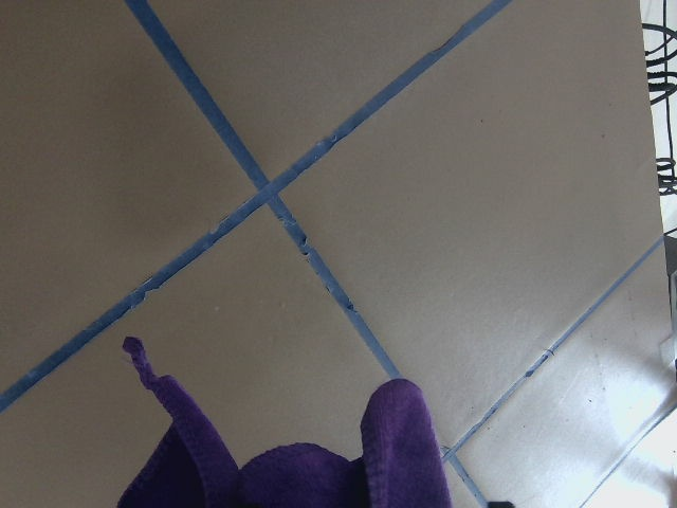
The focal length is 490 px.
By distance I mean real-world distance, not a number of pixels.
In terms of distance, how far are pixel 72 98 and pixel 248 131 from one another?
10.0 centimetres

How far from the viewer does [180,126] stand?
29.5cm

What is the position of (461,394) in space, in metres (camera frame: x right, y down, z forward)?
(0.135, 0.151, 0.540)

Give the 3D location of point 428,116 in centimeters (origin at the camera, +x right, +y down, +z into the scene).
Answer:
(7.1, -11.0, 38.7)

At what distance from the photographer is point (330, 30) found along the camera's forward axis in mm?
322

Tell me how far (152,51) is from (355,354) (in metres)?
0.283

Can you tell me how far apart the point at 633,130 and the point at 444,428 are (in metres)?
0.385

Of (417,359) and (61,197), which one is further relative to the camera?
(417,359)

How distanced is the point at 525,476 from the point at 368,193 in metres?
0.526

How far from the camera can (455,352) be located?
20.01 inches

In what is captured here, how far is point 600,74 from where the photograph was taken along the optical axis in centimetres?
47.4

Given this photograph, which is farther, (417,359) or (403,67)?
(417,359)

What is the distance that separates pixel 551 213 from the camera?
51.1cm

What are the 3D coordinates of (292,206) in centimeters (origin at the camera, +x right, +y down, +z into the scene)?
(-3.3, -3.6, 35.2)

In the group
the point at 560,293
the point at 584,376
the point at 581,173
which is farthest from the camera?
the point at 584,376

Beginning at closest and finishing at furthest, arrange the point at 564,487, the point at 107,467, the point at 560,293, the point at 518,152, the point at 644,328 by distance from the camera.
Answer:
the point at 107,467, the point at 518,152, the point at 560,293, the point at 644,328, the point at 564,487

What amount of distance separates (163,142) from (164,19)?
0.067 metres

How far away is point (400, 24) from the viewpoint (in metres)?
0.346

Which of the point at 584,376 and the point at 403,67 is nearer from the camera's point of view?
the point at 403,67

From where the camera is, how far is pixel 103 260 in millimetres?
298

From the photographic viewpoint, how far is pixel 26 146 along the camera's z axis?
258 mm

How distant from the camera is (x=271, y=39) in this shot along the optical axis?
304 mm

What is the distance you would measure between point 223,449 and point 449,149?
0.302m
